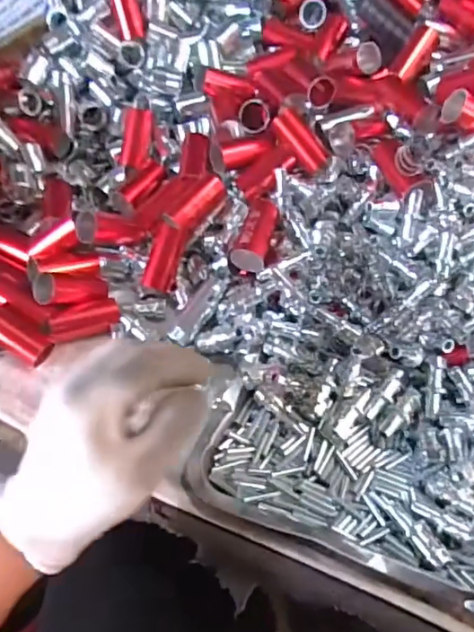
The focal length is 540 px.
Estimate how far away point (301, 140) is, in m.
0.51
